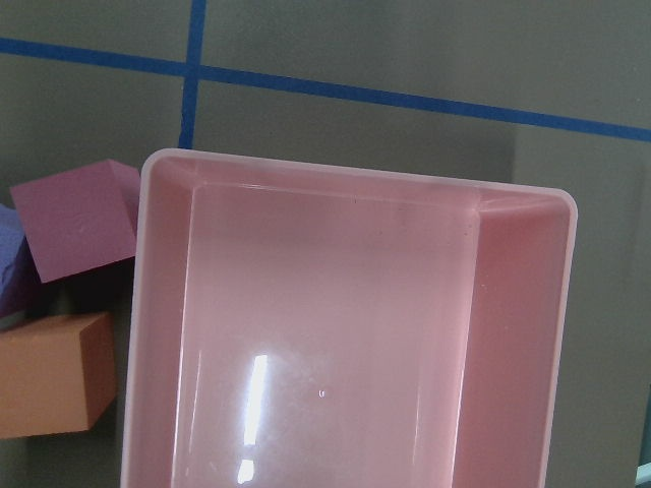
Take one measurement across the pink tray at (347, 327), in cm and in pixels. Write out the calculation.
Real span ≈ 24.9 cm
Edge pixels: (133, 317), (559, 352)
Span in the image = √((559 − 133)² + (352 − 317)²) = 427 px
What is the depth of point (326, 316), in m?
0.364
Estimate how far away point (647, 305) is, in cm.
40.4
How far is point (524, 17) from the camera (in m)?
0.370
